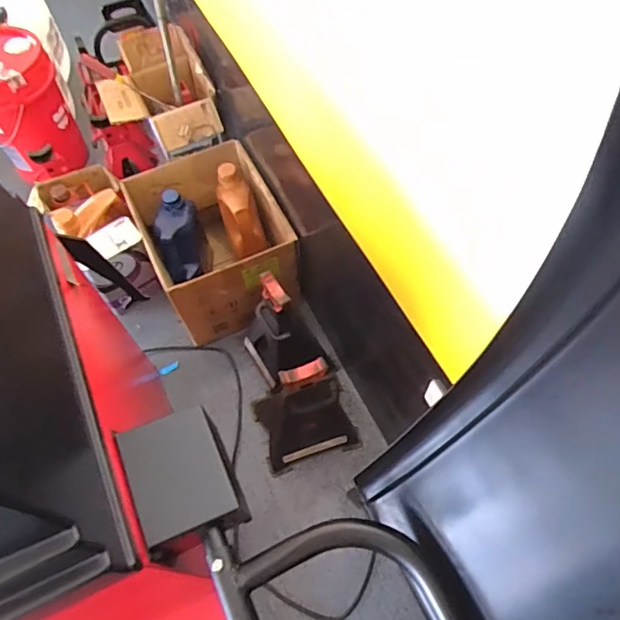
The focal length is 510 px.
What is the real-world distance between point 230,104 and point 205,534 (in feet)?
3.978

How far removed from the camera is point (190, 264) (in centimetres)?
145.6

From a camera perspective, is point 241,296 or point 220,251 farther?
point 220,251

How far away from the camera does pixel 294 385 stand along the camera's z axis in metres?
1.071

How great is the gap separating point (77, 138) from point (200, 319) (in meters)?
0.853

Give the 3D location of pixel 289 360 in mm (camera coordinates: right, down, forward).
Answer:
(-52, 132, 1324)

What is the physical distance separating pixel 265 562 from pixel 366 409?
0.738m

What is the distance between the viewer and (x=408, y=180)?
2.739 feet

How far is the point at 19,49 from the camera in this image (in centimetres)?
143.9

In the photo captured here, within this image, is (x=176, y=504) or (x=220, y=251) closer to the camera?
(x=176, y=504)

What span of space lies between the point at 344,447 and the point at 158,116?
1049mm

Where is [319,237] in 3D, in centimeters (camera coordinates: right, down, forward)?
(2.2, -17.3, 123.2)

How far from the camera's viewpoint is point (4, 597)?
1.729 ft

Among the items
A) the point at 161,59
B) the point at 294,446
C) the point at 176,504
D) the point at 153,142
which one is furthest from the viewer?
the point at 153,142

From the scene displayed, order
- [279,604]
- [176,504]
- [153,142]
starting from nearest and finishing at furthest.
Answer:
[176,504], [279,604], [153,142]

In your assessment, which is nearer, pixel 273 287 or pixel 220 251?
pixel 273 287

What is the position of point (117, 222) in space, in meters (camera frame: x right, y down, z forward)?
(-0.524, -0.238, 1.417)

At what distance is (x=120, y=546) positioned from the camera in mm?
576

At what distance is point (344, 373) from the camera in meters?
1.435

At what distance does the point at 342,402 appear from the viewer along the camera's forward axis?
1365 millimetres

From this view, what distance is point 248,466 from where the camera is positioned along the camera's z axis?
4.421 ft

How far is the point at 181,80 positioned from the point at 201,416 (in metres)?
1.102

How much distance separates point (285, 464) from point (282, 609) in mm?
326
